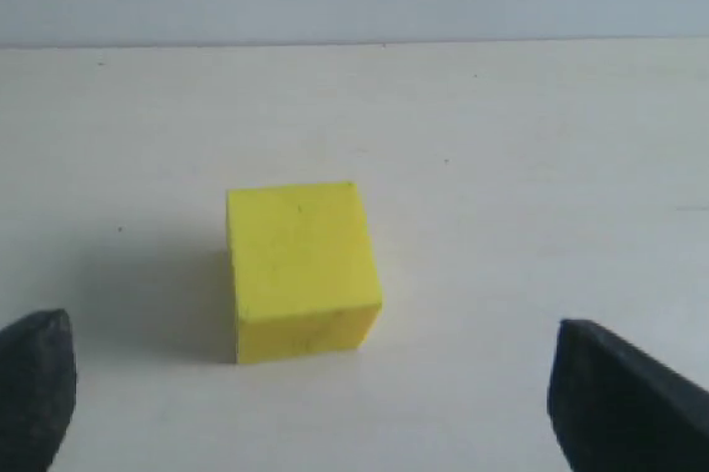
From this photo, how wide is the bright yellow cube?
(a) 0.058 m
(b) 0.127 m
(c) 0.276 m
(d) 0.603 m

(a) 0.058 m

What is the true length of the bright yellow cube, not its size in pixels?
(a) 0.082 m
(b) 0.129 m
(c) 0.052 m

(a) 0.082 m

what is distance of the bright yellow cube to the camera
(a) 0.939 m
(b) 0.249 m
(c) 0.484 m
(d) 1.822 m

(b) 0.249 m

